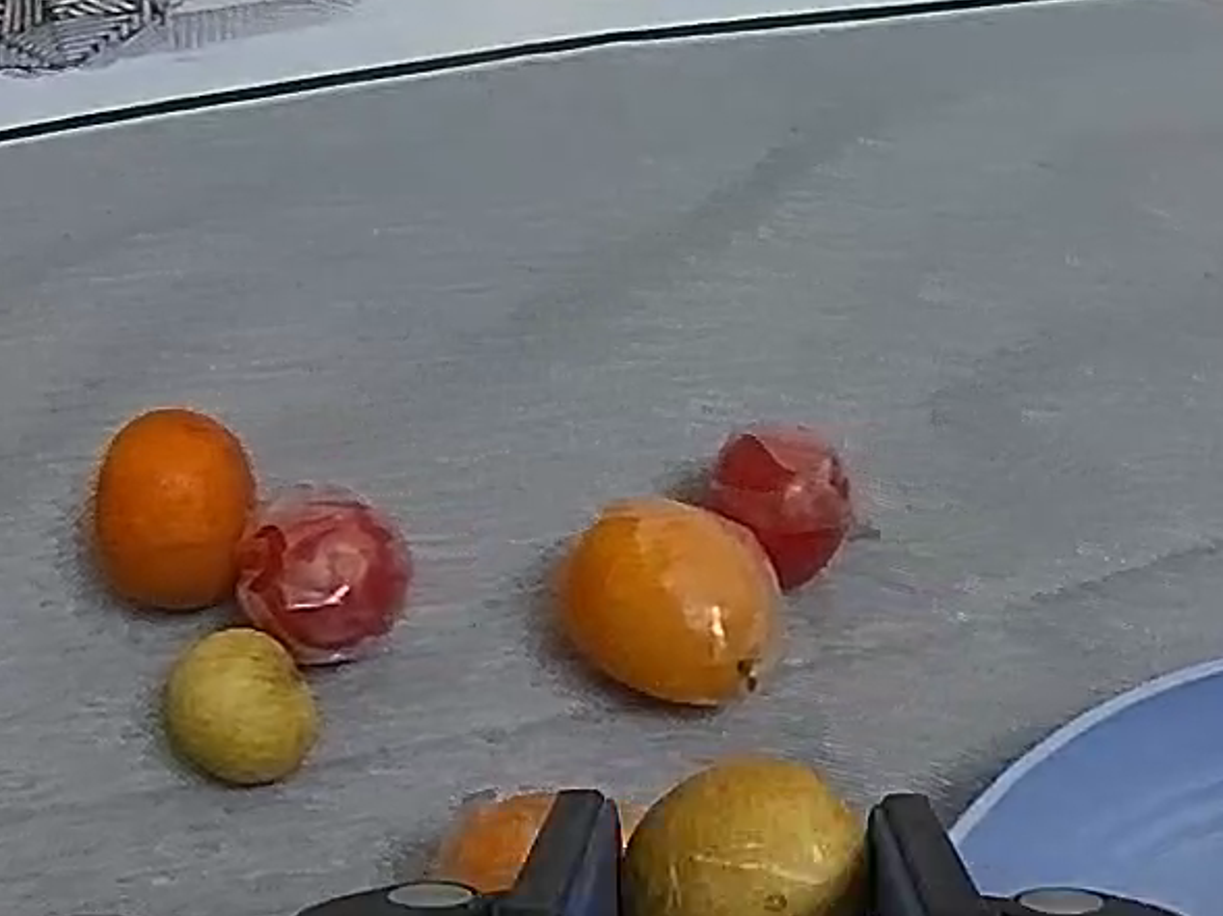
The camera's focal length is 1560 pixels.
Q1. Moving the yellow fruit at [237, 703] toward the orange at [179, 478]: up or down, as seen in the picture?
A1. up

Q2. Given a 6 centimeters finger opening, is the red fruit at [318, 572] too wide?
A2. no

